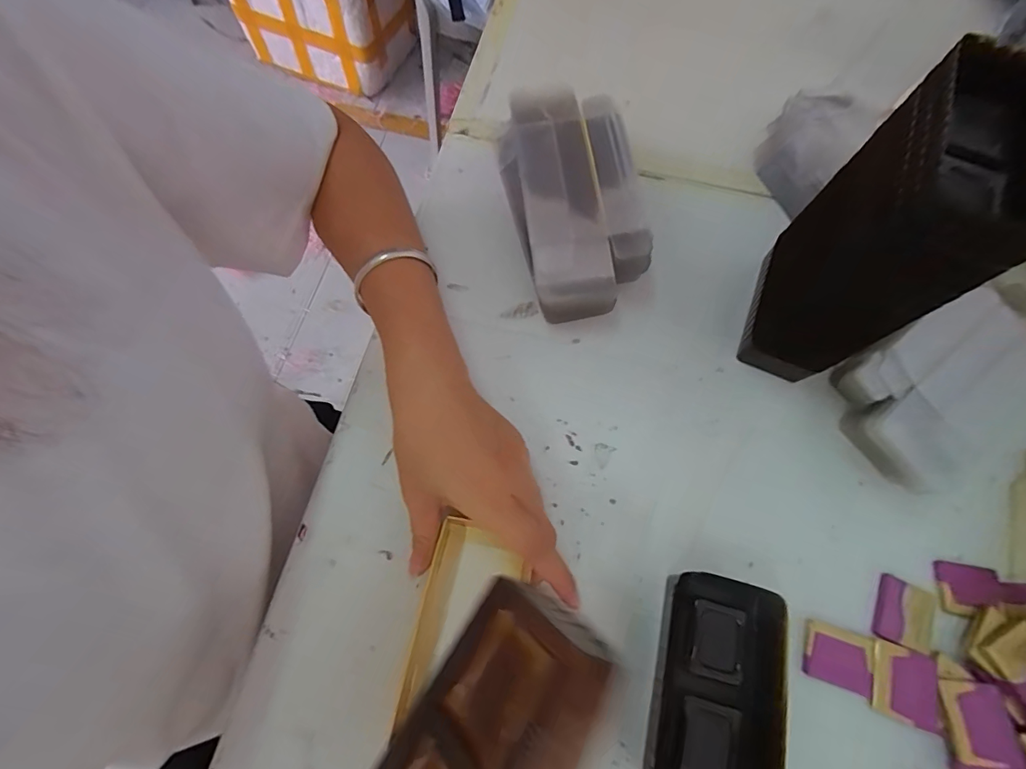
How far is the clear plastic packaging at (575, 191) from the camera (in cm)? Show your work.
Opposite edges: (545, 90), (603, 314)
True size ≈ 18.9 cm
Apparent size = √((603 - 545)² + (314 - 90)²) = 231 px
Focal length ≈ 440 px
Depth = focal length × true size / apparent size = 440 × 18.9 / 231 = 36.0 cm
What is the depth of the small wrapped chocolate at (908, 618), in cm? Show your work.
Opposite edges: (910, 583), (899, 645)
True size ≈ 4.0 cm
Apparent size = √((910 - 899)² + (645 - 583)²) = 63 px
Depth = focal length × true size / apparent size = 440 × 4.0 / 63 = 27.9 cm
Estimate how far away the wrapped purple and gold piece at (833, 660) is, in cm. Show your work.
Opposite edges: (807, 620), (870, 700)
True size ≈ 6.2 cm
Apparent size = √((870 - 807)² + (700 - 620)²) = 102 px
Depth = focal length × true size / apparent size = 440 × 6.2 / 102 = 26.7 cm
